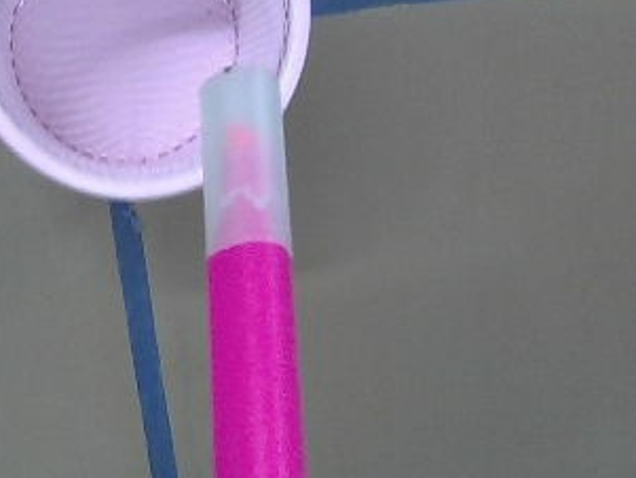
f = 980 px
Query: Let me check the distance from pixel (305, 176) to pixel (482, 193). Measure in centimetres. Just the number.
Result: 6.7
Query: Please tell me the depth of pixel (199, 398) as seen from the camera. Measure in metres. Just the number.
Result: 0.365
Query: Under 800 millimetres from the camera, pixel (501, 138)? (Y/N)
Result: Y
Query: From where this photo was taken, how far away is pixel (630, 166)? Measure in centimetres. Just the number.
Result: 38.9
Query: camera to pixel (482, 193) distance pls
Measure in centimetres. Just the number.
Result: 37.8
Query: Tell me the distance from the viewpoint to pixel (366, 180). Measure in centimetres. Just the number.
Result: 36.9
